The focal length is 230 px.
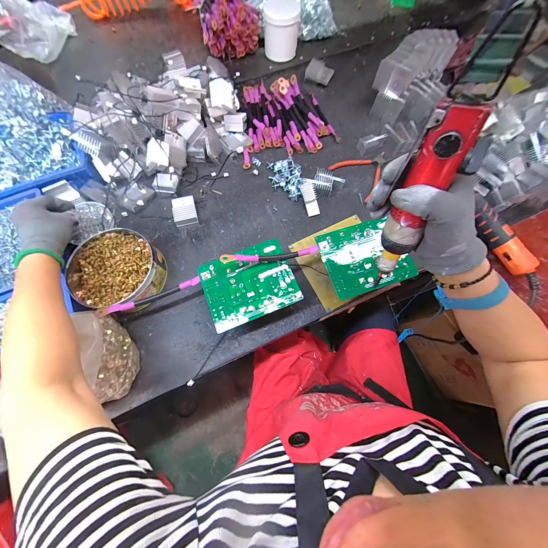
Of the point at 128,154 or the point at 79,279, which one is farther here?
the point at 128,154

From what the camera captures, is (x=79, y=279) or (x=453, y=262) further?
(x=79, y=279)

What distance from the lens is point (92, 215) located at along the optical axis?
50.1 centimetres

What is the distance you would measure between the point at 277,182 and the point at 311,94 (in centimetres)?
31.1

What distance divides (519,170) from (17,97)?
1109 mm

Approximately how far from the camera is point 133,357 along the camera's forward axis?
1.328 ft

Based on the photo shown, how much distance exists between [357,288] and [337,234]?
104 millimetres

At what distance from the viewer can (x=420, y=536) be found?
6.7 cm

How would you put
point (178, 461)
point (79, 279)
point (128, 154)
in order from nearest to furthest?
point (79, 279) < point (128, 154) < point (178, 461)

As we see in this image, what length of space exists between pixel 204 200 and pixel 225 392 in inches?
38.48

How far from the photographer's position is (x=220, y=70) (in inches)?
25.20

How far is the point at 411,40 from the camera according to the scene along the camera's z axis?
1.858ft

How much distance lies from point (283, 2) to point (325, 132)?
40.8 cm

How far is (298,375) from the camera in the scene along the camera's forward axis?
55.6 cm

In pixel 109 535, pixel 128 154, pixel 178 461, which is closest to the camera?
pixel 109 535

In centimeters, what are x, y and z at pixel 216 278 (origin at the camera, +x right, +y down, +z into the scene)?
(-9.9, 0.7, 39.8)

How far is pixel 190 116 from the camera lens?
1.640 ft

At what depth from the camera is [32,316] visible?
0.281 metres

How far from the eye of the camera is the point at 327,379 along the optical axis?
65.4 centimetres

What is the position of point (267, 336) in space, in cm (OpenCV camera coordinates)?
(-1.3, 11.6, 43.2)

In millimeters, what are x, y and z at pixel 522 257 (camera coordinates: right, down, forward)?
(481, -32, 448)

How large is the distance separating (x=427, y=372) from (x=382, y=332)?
596mm

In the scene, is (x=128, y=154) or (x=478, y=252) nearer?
(x=478, y=252)
